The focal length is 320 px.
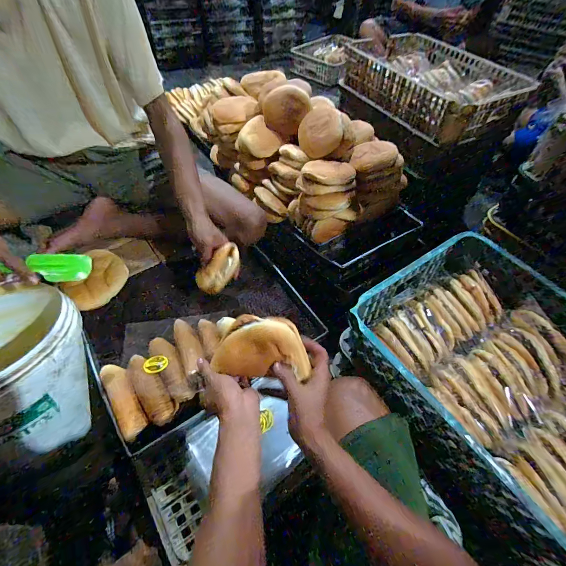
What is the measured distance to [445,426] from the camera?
1.720 ft

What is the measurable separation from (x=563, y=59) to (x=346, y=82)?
3.748 feet

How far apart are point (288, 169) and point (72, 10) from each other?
0.56m

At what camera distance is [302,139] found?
3.025 ft

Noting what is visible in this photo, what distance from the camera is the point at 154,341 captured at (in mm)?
664

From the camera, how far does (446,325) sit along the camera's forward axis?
698 millimetres

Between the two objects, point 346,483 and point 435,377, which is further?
point 435,377

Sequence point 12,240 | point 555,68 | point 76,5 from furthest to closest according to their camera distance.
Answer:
1. point 555,68
2. point 12,240
3. point 76,5

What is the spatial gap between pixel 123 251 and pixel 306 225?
0.51m

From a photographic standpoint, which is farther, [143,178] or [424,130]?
[424,130]

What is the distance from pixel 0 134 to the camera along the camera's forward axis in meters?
0.70

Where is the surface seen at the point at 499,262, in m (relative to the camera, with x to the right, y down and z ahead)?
(0.519, -0.049, 0.756)

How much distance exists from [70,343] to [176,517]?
37.3 cm

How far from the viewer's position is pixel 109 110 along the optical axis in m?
0.73

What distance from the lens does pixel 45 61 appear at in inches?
24.86

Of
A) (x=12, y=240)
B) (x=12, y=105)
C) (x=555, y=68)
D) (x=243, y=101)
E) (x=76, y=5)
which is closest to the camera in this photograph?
(x=76, y=5)

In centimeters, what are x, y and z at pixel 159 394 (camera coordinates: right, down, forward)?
(-23.6, 21.4, 60.3)

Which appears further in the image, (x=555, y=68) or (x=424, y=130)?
(x=555, y=68)

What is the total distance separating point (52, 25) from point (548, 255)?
3.876 feet

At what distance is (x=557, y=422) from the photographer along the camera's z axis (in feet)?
1.89

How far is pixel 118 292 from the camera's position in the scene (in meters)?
0.76

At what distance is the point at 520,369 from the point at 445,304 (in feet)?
0.60

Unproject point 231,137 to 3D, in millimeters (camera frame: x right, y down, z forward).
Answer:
(-173, -490, 1066)
